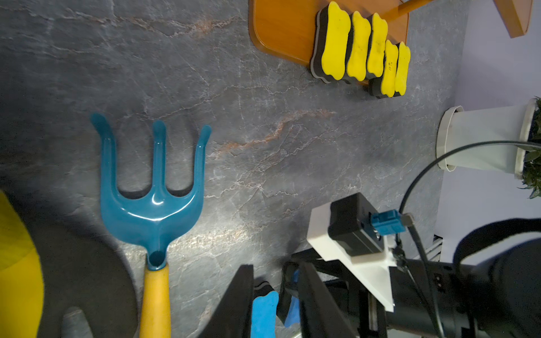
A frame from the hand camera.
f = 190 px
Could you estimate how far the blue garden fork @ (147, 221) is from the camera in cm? 15
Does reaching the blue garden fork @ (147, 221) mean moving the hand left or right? left
